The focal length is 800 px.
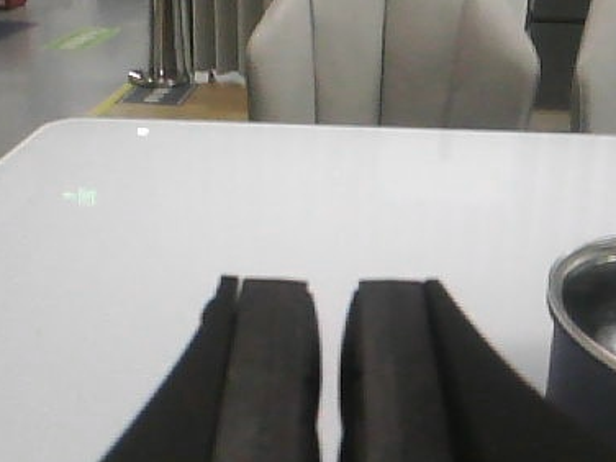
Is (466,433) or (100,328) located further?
(100,328)

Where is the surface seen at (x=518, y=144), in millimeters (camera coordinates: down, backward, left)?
(-94, -871, -231)

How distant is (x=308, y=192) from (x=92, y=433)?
1.152 feet

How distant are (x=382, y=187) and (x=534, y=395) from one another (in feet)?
2.182

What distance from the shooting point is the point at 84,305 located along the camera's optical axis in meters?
0.546

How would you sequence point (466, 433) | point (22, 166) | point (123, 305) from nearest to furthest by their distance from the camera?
point (466, 433) → point (123, 305) → point (22, 166)

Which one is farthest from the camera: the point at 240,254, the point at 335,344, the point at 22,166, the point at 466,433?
the point at 22,166

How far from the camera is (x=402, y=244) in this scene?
2.095 feet

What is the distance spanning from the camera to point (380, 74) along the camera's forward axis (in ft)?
4.525

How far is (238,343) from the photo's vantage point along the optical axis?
0.098 metres

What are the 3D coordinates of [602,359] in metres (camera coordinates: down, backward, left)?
(0.052, -0.336, -0.121)

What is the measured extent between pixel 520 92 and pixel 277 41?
39.9cm

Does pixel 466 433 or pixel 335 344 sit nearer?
pixel 466 433

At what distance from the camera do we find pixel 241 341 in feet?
0.324

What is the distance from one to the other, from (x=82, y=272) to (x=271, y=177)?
232 millimetres

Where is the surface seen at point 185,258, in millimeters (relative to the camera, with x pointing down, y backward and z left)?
(20, -611, 91)

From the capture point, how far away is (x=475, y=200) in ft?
2.378

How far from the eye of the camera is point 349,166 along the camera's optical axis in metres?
0.798

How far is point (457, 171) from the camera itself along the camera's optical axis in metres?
0.794

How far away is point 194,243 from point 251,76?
2.261ft

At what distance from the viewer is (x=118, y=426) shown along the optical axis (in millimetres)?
434

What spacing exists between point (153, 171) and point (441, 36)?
0.724m
